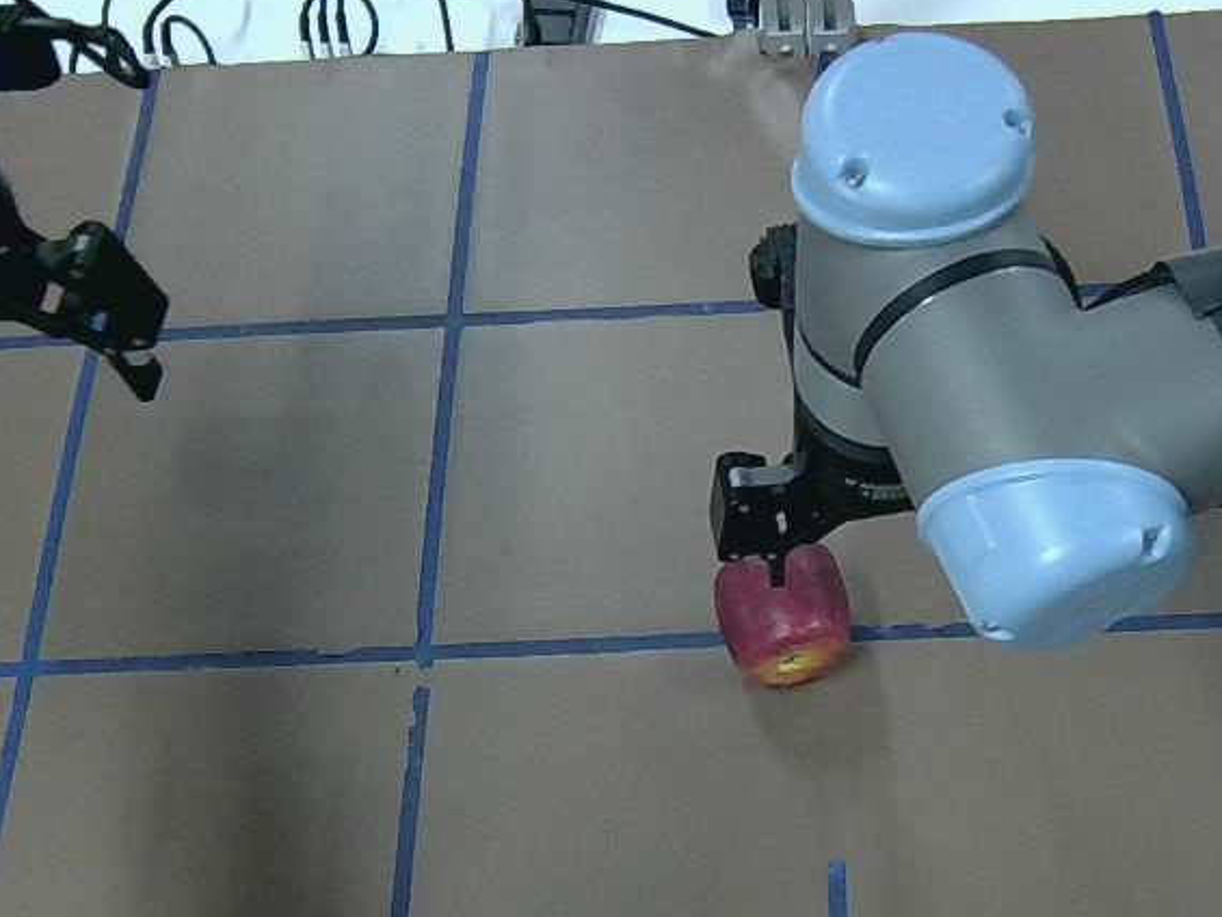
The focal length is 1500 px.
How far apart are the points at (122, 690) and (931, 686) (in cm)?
48.3
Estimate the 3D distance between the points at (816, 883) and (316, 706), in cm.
31.5
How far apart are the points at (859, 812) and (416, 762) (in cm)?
25.8
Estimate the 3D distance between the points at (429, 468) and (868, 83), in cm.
53.6
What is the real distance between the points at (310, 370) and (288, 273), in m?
0.08
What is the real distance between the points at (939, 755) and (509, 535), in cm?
30.0
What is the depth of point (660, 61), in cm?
108.5
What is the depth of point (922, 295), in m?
0.48
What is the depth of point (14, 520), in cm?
94.7
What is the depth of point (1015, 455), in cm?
45.4
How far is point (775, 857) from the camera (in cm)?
83.1
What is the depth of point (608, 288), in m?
0.99
